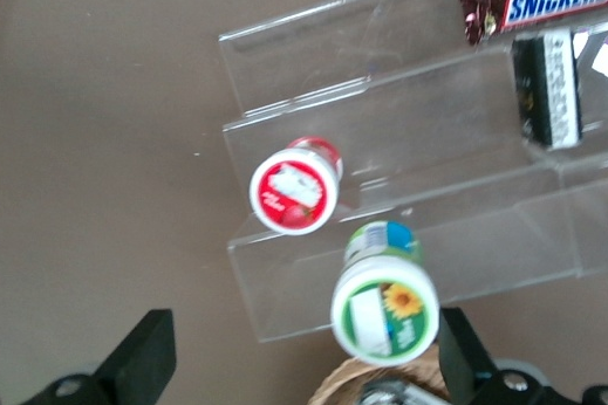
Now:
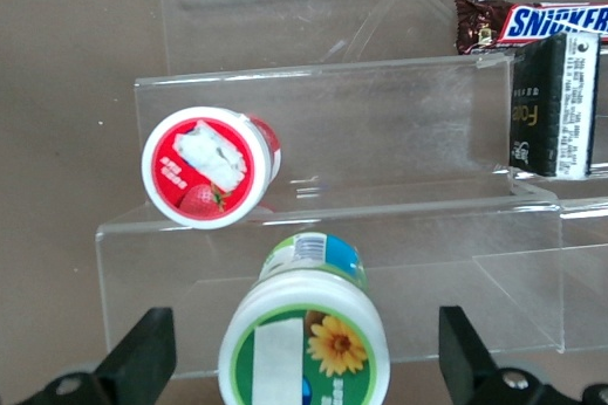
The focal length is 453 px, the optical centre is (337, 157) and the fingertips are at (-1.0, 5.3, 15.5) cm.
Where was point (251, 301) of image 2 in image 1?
[344, 282]
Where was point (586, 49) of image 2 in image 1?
[561, 44]
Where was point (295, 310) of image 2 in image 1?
[372, 284]
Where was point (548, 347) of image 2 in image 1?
[569, 274]
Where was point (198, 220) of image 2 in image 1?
[296, 229]
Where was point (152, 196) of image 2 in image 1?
[262, 219]
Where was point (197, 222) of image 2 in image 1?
[296, 231]
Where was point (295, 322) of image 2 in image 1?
[373, 291]
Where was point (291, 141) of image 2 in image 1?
[347, 148]
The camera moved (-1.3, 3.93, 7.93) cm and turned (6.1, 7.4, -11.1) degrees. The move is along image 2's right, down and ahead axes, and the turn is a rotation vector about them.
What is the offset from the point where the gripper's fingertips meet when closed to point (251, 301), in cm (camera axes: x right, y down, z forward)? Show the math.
Same point in image 1: (344, 282)
Lens distortion: small
With the camera's turn undone = (344, 282) rotated by (-6.1, -7.4, 11.1) degrees = (255, 330)
Shift in y = 330 − 301 = 29 px
Pixels from centre = 330 − 157 = 173 px
Depth = (focal length × move down − pixels from centre × move ahead) / shift = (453 × 3.93 − 173 × 7.93) / 29 = (1780.29 − 1371.89) / 29 = 408.4 / 29 = 14.1 cm
Right of the camera = (x − centre x) × depth / focal length = (251 − 337) × 14.1 / 453 = -2.7 cm
Down from the camera = (y − centre y) × depth / focal length = (301 − 157) × 14.1 / 453 = 4.5 cm
Offset = (right, down, depth) − fingertips = (-2.7, 4.5, 14.1) − (-1.0, 5.3, 15.5) = (-1.7, -0.8, -1.4) cm
If I closed now, would that point be between the fingertips? maybe
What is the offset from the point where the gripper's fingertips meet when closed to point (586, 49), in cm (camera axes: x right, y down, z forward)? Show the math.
Same point in image 1: (561, 44)
Lens distortion: small
With the camera's turn undone = (561, 44) rotated by (-6.1, -7.4, 11.1) degrees = (501, 135)
Shift in y = 135 − 49 = 86 px
Pixels from centre = 135 − 157 = -22 px
Depth = (focal length × move down − pixels from centre × move ahead) / shift = (453 × 3.93 − (-22) × 7.93) / 86 = (1780.29 − (-174.46)) / 86 = 1954.75 / 86 = 22.7 cm
Right of the camera ≈ 12.6 cm
Down from the camera ≈ -5.5 cm
Offset = (right, down, depth) − fingertips = (12.6, -5.5, 22.7) − (-1.0, 5.3, 15.5) = (13.6, -10.8, 7.2) cm
If I closed now, would that point be between the fingertips? no
